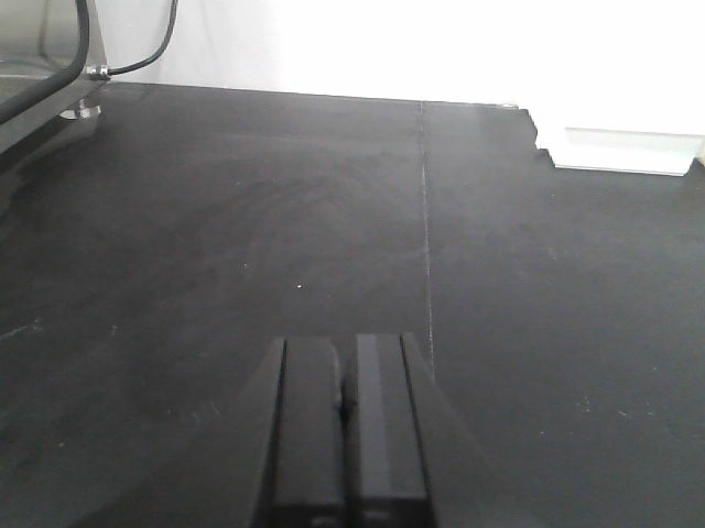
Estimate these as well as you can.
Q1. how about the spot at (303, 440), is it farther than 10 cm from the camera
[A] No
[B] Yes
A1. A

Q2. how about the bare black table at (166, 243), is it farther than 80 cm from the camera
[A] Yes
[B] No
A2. B

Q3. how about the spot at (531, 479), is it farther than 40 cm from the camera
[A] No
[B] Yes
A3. A

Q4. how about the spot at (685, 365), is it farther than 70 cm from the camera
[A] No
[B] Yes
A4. A

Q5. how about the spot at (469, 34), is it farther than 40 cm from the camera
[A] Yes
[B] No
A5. A

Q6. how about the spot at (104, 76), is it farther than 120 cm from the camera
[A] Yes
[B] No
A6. B

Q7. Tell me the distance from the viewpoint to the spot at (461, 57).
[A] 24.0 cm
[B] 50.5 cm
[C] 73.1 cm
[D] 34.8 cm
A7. C

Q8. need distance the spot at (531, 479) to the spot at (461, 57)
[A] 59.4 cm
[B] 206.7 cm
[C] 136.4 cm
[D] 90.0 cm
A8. A

